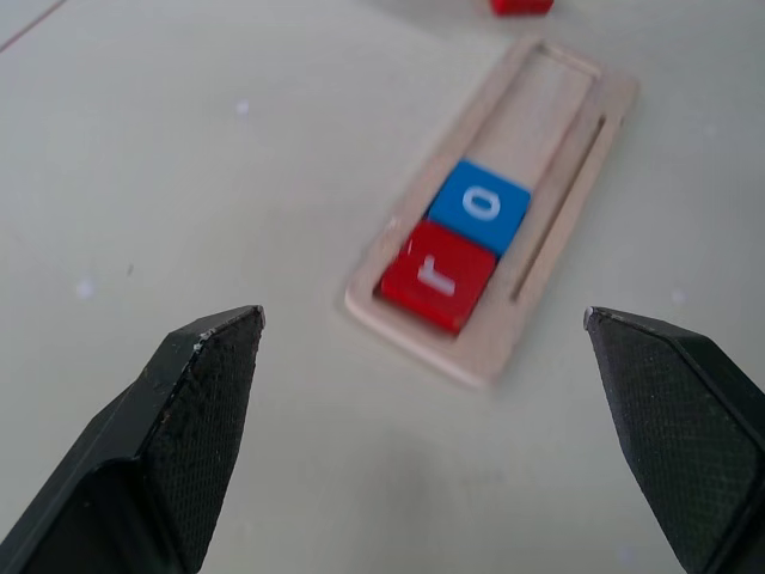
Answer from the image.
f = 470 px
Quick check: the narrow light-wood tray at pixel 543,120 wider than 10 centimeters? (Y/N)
N
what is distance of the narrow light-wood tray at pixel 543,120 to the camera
19.6 centimeters
